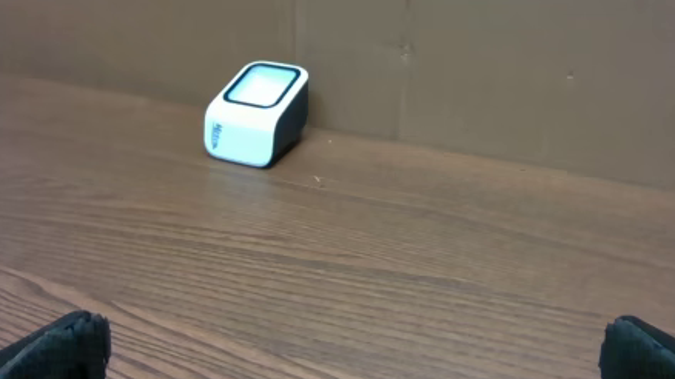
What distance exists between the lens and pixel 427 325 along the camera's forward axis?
0.359 meters

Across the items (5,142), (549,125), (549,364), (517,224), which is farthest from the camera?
(5,142)

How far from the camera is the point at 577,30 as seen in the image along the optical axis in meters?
0.510

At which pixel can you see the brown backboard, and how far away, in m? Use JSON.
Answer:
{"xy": [493, 5], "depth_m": 0.531}

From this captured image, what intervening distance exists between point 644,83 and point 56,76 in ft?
2.930

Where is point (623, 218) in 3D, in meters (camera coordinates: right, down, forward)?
(0.290, 0.029, 0.492)

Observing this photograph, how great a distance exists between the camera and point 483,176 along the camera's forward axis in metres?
0.563

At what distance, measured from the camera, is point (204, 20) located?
26.97 inches

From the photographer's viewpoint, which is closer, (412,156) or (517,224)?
(517,224)

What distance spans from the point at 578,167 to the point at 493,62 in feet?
0.526

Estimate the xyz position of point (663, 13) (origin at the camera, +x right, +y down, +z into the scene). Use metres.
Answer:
(0.329, -0.178, 0.473)

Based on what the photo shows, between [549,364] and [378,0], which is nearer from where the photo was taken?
[549,364]

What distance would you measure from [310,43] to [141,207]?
0.963ft

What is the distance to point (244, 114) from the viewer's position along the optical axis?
553 mm

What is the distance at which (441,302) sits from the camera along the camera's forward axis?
1.246ft

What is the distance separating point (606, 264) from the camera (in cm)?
42.4

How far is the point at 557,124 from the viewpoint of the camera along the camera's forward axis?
1.840 feet

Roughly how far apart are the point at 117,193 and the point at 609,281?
46.1 centimetres
